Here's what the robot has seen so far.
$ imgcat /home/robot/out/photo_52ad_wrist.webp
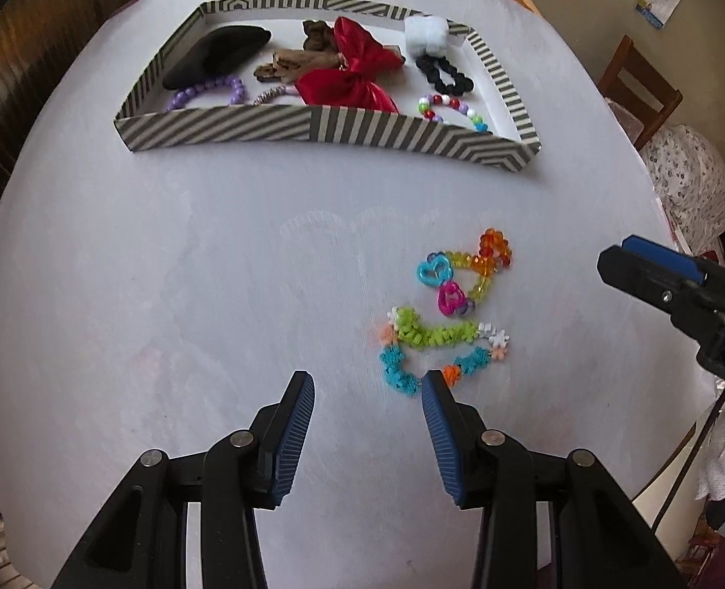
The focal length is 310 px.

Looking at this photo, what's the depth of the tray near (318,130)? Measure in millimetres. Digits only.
191

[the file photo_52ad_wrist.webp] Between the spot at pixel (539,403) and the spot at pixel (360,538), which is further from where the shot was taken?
spot at pixel (539,403)

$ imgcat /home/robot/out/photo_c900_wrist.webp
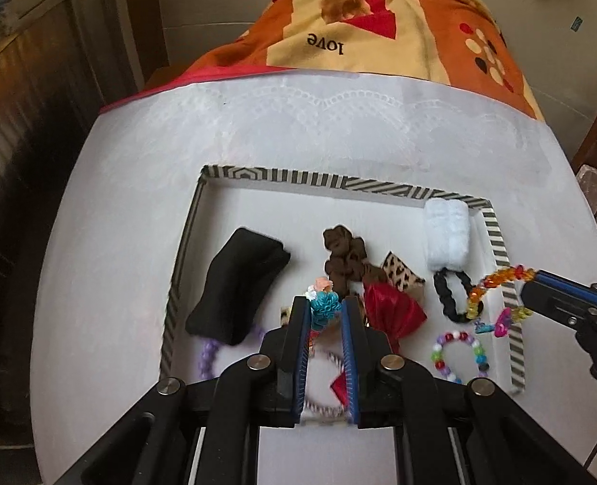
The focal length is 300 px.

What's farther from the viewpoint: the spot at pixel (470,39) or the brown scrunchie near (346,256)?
spot at pixel (470,39)

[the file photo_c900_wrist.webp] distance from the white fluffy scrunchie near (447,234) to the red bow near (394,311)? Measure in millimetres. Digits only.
105

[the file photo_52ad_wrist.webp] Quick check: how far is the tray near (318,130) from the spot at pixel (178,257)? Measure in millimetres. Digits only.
122

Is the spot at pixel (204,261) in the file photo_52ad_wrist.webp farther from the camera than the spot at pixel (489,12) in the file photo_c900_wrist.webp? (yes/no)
no

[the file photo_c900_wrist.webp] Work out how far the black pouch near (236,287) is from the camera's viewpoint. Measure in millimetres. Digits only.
230

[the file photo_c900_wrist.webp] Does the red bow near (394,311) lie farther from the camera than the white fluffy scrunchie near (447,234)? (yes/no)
no

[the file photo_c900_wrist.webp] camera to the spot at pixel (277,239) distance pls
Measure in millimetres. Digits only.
289

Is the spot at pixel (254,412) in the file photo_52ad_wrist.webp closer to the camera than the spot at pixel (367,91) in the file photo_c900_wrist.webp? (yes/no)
yes

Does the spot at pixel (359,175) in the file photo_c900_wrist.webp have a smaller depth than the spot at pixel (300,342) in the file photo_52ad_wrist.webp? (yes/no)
no

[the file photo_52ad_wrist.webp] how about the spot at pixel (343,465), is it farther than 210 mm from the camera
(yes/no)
no

